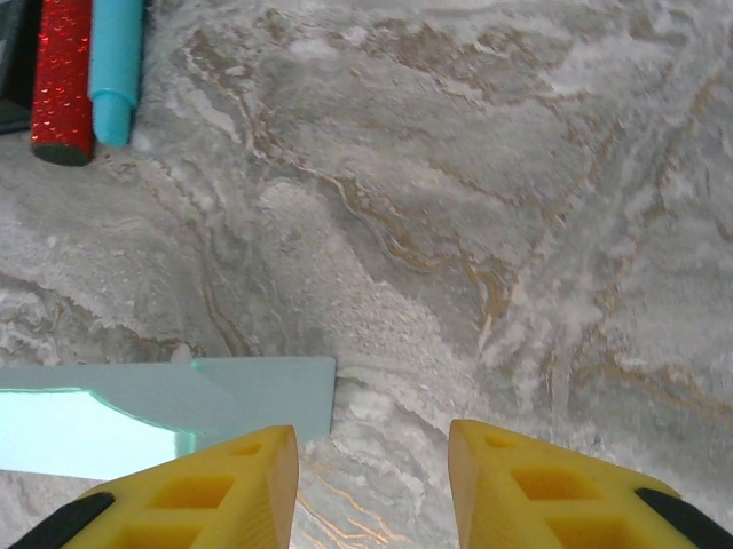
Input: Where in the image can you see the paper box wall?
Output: No paper box wall in view, so I can't say.
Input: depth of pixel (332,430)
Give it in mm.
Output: Maybe 239 mm.
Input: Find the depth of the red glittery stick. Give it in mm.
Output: It's about 344 mm away.
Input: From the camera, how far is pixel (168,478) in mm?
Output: Around 70 mm.
